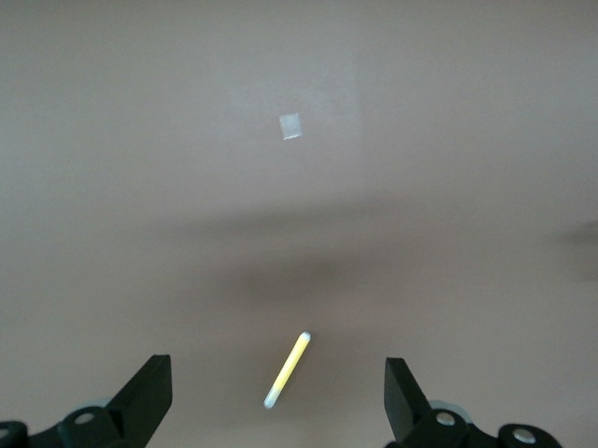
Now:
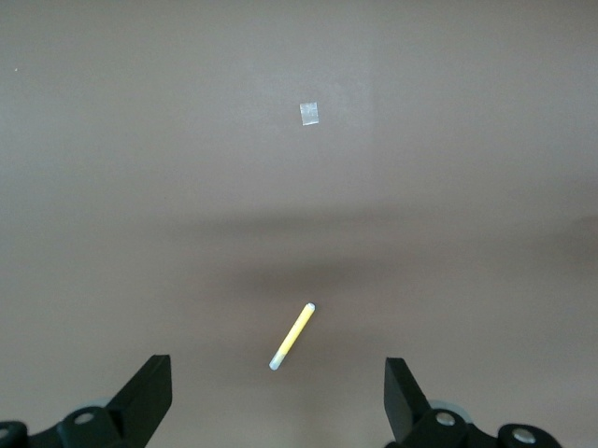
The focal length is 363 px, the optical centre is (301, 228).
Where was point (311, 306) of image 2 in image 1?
[307, 335]
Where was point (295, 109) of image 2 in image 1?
[275, 122]
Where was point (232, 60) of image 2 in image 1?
[200, 71]
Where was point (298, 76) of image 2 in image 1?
[275, 85]
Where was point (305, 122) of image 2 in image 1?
[286, 136]
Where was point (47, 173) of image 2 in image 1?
[0, 208]
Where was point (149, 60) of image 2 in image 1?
[107, 76]
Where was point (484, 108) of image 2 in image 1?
[481, 110]
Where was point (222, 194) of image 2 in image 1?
[200, 220]
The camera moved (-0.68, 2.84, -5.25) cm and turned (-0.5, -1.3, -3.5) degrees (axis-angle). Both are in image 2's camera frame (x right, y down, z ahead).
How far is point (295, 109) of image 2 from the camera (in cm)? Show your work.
Same point in image 1: (275, 122)
Lens distortion: small
Without the rotation = (275, 122) rotated by (0.5, 1.3, 3.5) degrees = (290, 118)
Parallax in y = 118 − 109 = 9 px, too small to triangulate
Estimated depth ≈ 52.6 cm
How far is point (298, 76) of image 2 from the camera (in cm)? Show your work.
Same point in image 1: (275, 85)
Lens distortion: small
Without the rotation = (275, 85) rotated by (0.5, 1.3, 3.5) degrees = (292, 80)
Parallax in x = 292 − 298 = -6 px, too small to triangulate
Estimated depth ≈ 51.6 cm
